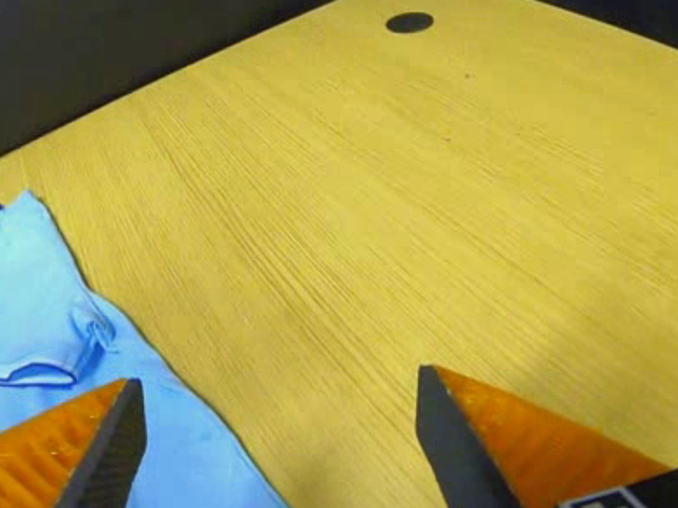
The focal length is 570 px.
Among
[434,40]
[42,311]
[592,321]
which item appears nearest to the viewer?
[592,321]

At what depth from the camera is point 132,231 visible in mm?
408

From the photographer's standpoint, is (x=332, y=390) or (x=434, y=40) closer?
(x=332, y=390)

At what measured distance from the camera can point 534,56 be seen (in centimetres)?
47.4

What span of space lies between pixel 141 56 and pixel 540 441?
0.611 metres

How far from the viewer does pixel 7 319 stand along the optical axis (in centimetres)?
36.6

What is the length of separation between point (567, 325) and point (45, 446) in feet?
0.872

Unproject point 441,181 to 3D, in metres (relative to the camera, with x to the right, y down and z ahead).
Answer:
(0.074, -0.057, 0.388)

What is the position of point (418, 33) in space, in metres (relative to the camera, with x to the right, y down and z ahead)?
(0.091, -0.261, 0.544)

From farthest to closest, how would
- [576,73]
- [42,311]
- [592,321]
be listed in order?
[576,73]
[42,311]
[592,321]

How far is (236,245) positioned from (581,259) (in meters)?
0.228

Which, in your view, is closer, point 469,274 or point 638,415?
point 638,415

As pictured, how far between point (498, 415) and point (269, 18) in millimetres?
645

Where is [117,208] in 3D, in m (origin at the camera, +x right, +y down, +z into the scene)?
(-0.183, -0.038, 0.431)

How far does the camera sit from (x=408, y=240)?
358 millimetres

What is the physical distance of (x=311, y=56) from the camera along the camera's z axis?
0.550 m

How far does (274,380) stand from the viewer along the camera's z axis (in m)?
0.303

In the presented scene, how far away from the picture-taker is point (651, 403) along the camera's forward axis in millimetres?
248

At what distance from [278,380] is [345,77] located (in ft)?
1.128

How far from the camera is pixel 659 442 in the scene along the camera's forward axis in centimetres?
23.2

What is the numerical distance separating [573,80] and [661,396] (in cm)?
31.9

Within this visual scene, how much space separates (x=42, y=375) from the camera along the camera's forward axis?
31.7cm

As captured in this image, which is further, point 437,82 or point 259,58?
point 259,58
